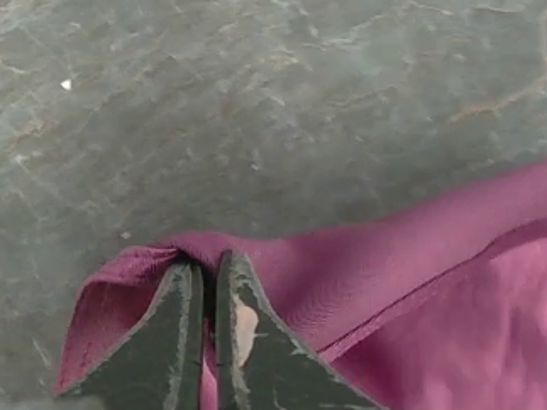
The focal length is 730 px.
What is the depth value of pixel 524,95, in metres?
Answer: It's roughly 0.413 metres from the lens.
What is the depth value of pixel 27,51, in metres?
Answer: It's roughly 0.322 metres from the lens.
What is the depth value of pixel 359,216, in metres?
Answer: It's roughly 0.362 metres from the lens.
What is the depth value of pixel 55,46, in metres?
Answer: It's roughly 0.327 metres from the lens.
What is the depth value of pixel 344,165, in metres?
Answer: It's roughly 0.365 metres from the lens.
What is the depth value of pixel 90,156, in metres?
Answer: It's roughly 0.322 metres from the lens.
